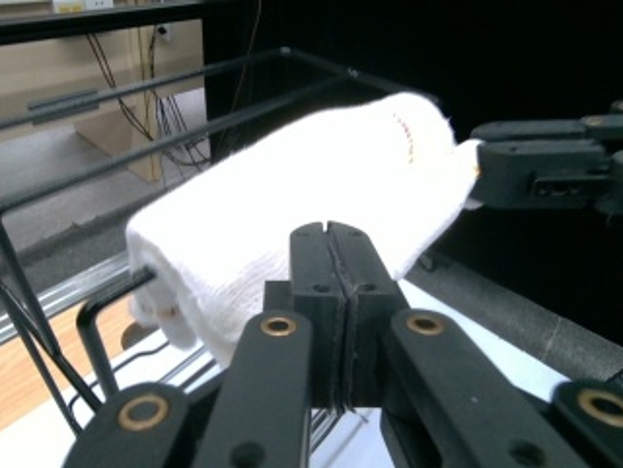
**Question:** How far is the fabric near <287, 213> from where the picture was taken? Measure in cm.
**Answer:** It's about 12.8cm away.

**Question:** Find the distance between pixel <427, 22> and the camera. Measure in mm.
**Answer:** It's roughly 1080mm from the lens.

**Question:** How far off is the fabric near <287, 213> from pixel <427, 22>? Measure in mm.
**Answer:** About 1127mm apart.

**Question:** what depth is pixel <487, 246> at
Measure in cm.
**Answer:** It's 125.7cm away.

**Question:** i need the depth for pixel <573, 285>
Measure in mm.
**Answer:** That's 1143mm.

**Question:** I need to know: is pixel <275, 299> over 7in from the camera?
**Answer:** no

